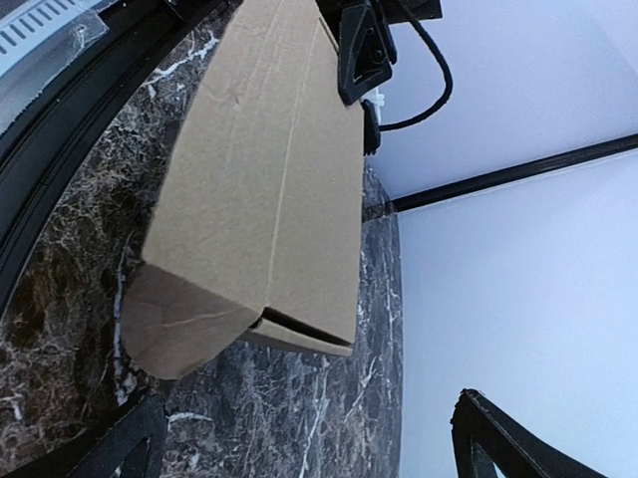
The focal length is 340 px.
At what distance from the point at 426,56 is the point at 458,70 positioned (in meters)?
0.08

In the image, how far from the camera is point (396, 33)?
0.57 meters

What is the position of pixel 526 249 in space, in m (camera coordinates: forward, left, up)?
(0.716, -0.527, -0.023)

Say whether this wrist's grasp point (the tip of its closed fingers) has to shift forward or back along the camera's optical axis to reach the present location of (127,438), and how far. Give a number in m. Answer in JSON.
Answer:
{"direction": "back", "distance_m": 0.025}

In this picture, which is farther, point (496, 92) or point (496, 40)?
point (496, 92)

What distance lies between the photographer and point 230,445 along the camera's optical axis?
25.5 cm

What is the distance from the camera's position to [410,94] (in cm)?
68.7

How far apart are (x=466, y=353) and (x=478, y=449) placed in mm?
690

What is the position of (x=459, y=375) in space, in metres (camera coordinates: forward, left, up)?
(0.651, -0.323, -0.294)

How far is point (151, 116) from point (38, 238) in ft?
0.49

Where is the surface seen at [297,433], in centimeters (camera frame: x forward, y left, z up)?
(33.8, 1.4, -21.5)

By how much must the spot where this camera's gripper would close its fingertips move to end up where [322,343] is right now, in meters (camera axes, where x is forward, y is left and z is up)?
(0.052, -0.005, 0.007)

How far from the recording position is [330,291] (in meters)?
0.16

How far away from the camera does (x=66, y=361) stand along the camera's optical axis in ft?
0.53

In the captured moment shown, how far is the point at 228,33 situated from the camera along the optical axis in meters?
0.10

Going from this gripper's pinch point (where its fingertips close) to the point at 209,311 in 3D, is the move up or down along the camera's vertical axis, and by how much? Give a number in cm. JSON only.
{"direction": "up", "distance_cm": 3.3}

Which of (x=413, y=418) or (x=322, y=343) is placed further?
(x=413, y=418)

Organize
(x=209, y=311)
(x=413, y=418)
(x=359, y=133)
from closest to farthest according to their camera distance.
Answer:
(x=209, y=311)
(x=359, y=133)
(x=413, y=418)

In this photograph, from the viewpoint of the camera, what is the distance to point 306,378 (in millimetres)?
379

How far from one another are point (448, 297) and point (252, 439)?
2.039ft

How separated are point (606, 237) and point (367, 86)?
2.571ft

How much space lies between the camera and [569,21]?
456 millimetres

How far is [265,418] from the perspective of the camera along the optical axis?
30.3 cm

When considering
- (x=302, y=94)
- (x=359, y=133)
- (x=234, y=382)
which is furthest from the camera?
(x=234, y=382)

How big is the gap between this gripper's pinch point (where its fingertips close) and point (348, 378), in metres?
0.41

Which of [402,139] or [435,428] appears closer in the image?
[435,428]

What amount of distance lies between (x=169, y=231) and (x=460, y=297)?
791mm
